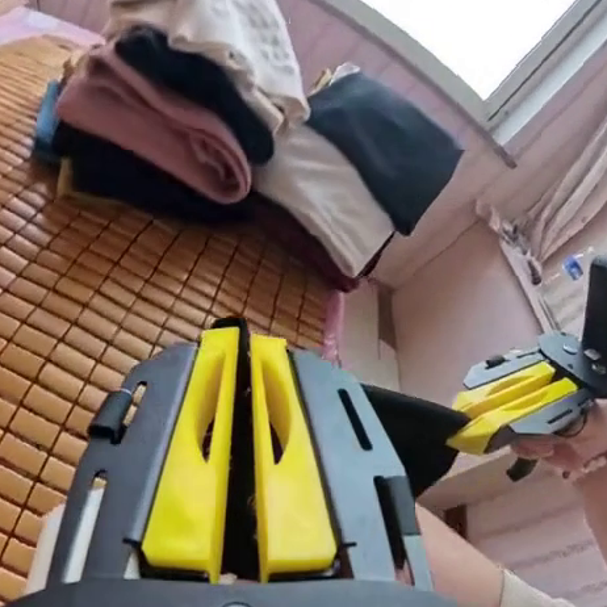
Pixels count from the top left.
(1) What's the depth of point (200, 168) in this frame? Use a full sentence.
Solution: From where the picture was taken, point (200, 168) is about 44.8 centimeters away.
(2) the depth at point (122, 126)? Use a full sentence.
Solution: From where the picture was taken, point (122, 126) is about 39.6 centimeters away.
(3) In terms of depth, which comes first from the camera: point (291, 166) or point (95, 372)? Use a full sentence.
Solution: For point (291, 166) versus point (95, 372), closer to the camera is point (95, 372).
(4) Which is the far one, point (46, 406) or point (71, 178)? Use a full sentence.
Solution: Measured from the camera, the farther of point (46, 406) and point (71, 178) is point (71, 178).
(5) Is point (206, 79) out past 94 centimeters from the camera? True or false?
Solution: False.
(6) Tell me the distance between point (71, 178) and point (95, 372). Use a full sentence.
Solution: Taking depth into account, point (71, 178) and point (95, 372) are 27.9 centimeters apart.
